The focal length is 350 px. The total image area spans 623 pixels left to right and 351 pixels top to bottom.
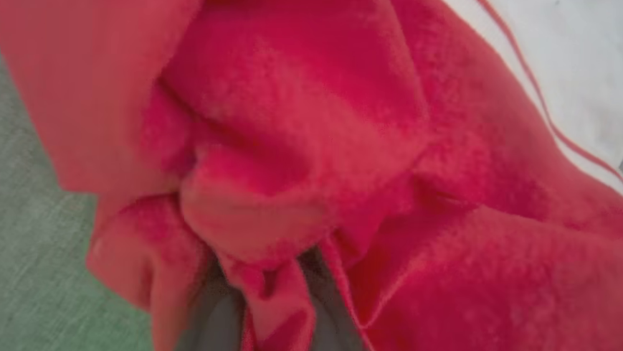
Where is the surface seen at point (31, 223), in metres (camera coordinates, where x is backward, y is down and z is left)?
(-0.111, 0.017, 0.096)

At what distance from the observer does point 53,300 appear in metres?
0.109

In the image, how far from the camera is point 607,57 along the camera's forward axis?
17.4 centimetres

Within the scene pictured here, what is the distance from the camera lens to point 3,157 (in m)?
0.112

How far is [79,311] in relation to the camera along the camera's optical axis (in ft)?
0.363

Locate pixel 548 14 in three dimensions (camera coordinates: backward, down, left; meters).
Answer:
(-0.165, -0.072, -0.107)

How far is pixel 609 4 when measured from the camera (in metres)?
0.175

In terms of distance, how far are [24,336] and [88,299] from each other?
0.024 metres

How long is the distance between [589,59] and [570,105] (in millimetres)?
27

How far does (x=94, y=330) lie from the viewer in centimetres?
11.1

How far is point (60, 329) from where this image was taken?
4.29 inches

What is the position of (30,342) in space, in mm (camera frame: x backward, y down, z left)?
(-107, 55, 92)

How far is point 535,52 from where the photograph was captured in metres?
0.161

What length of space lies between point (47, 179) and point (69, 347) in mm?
57

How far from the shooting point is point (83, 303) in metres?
0.111
